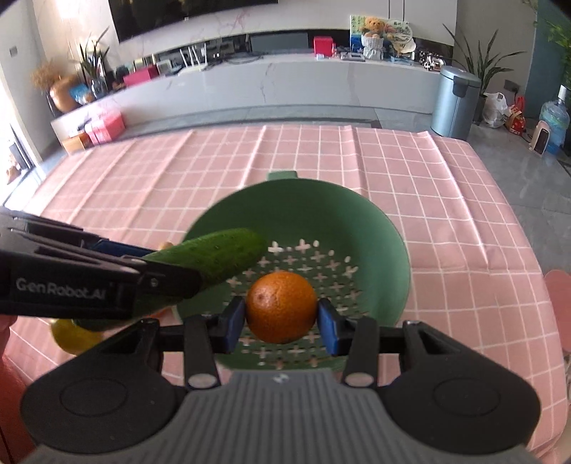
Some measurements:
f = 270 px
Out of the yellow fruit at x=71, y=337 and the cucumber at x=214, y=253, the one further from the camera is the yellow fruit.
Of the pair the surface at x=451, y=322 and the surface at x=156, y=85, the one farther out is the surface at x=156, y=85.
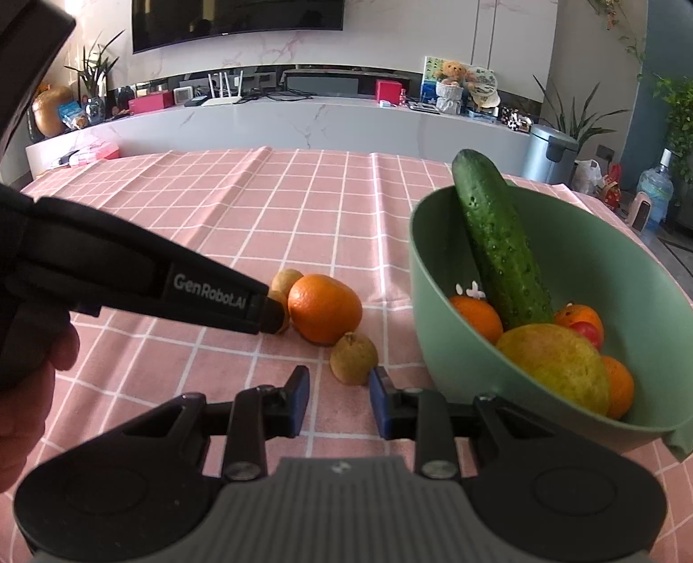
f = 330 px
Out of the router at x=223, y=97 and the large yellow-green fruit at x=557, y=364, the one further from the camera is the router.
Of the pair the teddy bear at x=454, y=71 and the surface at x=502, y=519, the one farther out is the teddy bear at x=454, y=71.
